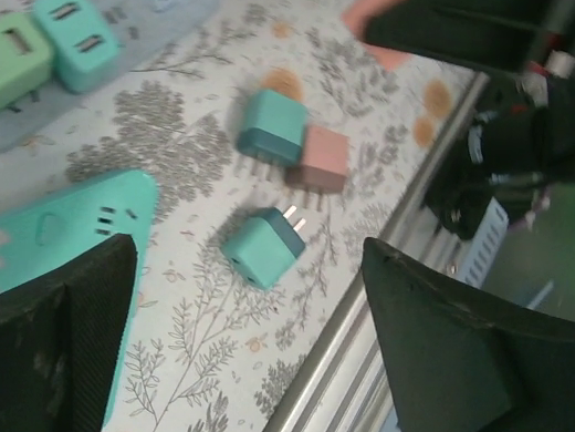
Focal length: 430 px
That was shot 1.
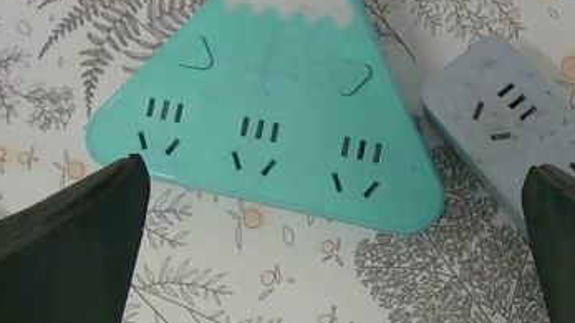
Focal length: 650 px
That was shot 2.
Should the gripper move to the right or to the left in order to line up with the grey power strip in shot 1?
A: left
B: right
A
